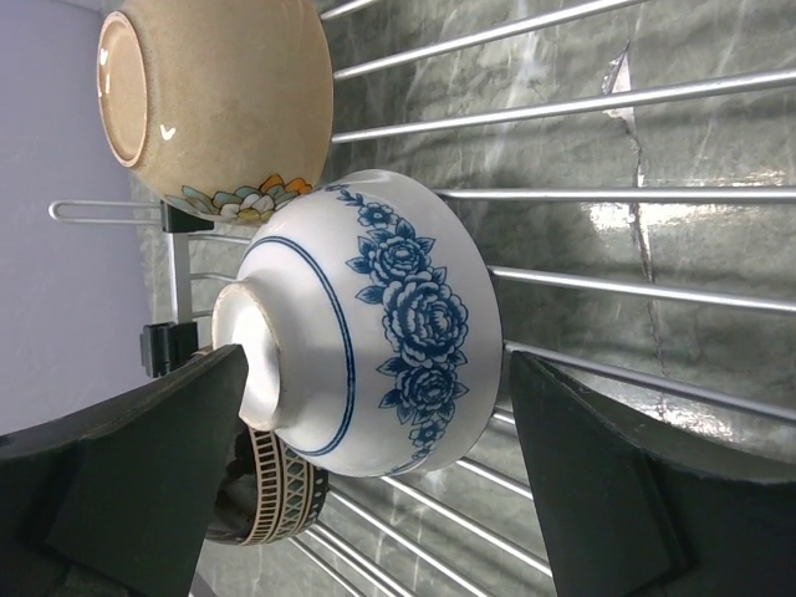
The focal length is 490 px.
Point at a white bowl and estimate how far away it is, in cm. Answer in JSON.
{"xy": [361, 305], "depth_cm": 13.8}
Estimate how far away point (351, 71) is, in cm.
22.2
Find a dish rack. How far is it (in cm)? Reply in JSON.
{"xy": [183, 230], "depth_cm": 27.6}
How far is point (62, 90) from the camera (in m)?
0.526
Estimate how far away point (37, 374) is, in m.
0.493
